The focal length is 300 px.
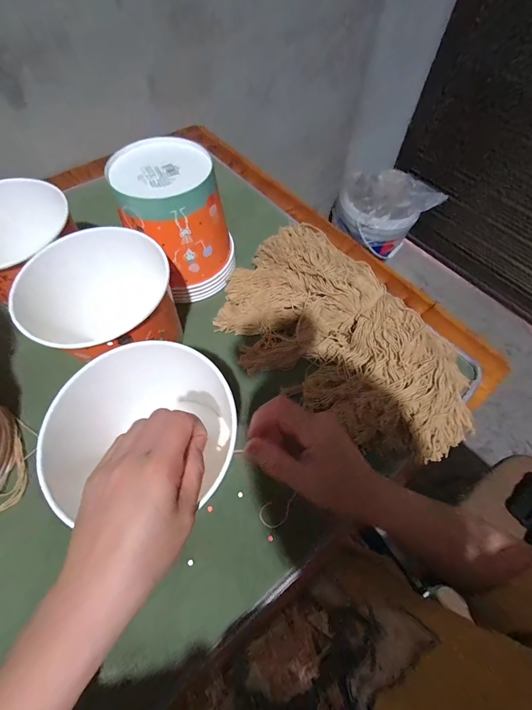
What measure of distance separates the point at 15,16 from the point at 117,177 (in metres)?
0.44

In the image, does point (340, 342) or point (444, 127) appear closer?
point (340, 342)

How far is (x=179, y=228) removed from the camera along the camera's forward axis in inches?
14.90

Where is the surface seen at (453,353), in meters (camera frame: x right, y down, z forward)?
(0.271, -0.002, 0.433)

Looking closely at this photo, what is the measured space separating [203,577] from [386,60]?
1.49 m

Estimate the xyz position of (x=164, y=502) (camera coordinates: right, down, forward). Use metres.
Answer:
(-0.064, 0.093, 0.189)

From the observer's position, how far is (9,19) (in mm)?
499

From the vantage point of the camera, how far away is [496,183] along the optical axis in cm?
109.3

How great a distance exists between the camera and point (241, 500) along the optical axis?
0.35 meters

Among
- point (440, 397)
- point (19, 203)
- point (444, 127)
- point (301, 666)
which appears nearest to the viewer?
point (301, 666)

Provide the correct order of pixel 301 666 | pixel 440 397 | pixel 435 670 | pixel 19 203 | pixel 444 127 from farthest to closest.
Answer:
1. pixel 444 127
2. pixel 19 203
3. pixel 440 397
4. pixel 301 666
5. pixel 435 670

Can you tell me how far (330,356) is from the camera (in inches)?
16.88

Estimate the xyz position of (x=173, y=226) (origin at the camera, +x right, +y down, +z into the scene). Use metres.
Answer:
(-0.116, -0.160, 0.376)

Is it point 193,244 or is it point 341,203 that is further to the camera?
point 341,203

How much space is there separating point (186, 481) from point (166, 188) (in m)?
0.34

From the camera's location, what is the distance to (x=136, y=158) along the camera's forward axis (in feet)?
1.27

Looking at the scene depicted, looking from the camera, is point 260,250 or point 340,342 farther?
point 260,250

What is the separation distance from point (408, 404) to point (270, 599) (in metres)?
0.26

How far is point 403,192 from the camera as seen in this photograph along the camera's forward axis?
1.10m

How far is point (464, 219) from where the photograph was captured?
132.2 centimetres

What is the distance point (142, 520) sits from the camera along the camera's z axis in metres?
0.18

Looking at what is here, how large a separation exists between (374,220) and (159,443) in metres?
1.16

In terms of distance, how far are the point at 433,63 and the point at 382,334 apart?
50.64 inches
